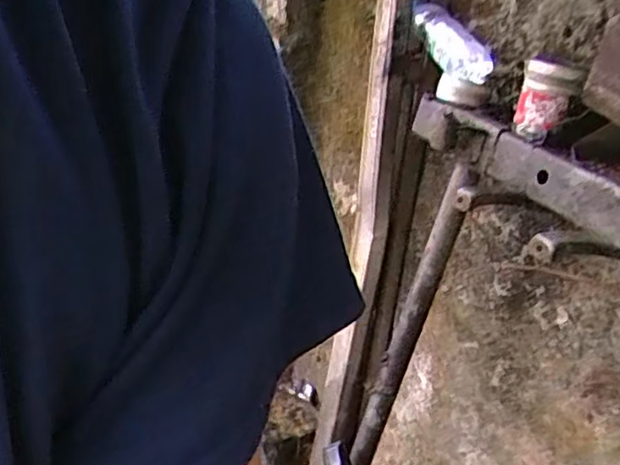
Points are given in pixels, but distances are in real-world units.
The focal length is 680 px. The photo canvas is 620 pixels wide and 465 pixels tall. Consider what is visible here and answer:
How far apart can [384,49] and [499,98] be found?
23.0cm

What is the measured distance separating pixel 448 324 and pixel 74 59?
3.975ft

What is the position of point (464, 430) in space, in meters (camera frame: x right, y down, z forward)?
(0.297, 0.381, 1.302)

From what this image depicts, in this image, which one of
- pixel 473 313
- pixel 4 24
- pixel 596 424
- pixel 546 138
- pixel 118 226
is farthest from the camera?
pixel 473 313

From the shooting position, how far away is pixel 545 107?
2.996 feet

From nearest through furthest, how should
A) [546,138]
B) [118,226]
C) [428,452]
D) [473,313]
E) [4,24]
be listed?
[4,24] < [118,226] < [546,138] < [473,313] < [428,452]

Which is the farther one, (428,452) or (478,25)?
(428,452)

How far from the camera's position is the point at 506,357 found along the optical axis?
1.166m

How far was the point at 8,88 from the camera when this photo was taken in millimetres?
182

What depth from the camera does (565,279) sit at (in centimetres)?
100.1

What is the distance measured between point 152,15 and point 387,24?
3.347 feet

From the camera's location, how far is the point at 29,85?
0.187 m

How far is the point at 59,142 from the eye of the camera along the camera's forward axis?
0.630 feet

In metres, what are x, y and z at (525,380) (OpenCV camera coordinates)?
(0.361, 0.248, 1.136)

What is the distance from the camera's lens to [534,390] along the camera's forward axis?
44.28 inches

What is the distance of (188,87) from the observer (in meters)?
0.216

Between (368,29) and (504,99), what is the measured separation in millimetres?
453

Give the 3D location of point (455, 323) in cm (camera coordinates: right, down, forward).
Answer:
(28.0, 17.7, 130.7)

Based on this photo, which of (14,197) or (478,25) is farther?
(478,25)

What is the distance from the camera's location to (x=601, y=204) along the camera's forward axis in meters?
0.816

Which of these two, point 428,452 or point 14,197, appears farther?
point 428,452

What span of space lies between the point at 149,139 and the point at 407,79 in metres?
1.133

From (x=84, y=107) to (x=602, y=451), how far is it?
0.989 metres
